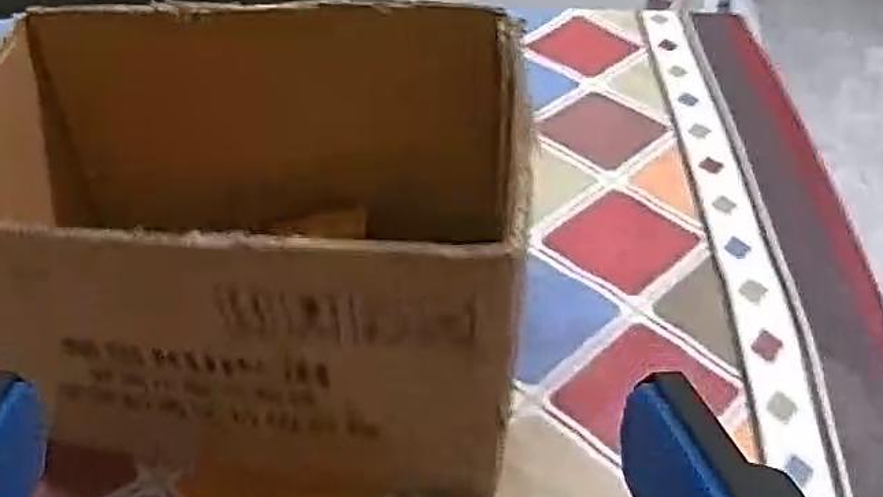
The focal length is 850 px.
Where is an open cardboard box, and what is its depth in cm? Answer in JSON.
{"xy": [240, 295], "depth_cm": 26.2}
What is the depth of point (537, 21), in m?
0.65
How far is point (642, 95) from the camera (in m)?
0.55
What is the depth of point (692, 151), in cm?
49.7
